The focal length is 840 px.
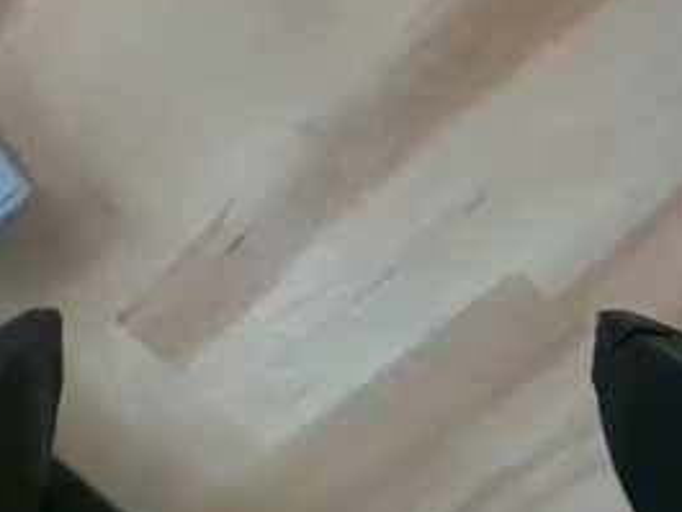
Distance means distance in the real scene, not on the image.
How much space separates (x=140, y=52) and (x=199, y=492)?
0.104 meters

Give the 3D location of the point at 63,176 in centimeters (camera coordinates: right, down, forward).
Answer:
(-5.5, -1.6, 15.8)

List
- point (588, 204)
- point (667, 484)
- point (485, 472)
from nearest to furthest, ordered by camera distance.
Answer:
point (667, 484), point (588, 204), point (485, 472)

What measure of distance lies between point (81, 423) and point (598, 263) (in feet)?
0.387

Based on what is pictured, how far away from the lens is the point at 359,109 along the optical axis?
141 millimetres

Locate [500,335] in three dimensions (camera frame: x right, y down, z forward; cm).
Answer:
(2.9, 1.4, 15.8)

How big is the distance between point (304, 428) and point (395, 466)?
0.020 metres

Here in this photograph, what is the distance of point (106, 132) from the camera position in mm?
152

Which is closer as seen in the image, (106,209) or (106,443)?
(106,209)

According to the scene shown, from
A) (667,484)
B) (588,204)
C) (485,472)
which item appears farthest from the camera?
(485,472)

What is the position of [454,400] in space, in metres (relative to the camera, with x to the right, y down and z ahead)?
(0.021, 0.028, 0.167)

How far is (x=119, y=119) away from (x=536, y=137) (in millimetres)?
74

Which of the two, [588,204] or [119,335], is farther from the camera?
[119,335]

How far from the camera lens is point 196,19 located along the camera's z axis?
0.138 metres

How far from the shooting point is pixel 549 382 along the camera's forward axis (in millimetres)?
161

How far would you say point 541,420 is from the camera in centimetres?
16.6

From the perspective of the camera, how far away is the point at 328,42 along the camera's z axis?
0.136m

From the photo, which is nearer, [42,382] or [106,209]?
[42,382]

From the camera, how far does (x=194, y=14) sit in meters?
0.138

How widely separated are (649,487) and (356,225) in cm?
7.0

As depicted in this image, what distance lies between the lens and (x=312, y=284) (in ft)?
0.525

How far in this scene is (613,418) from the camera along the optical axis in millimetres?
105

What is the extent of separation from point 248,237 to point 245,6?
0.044m
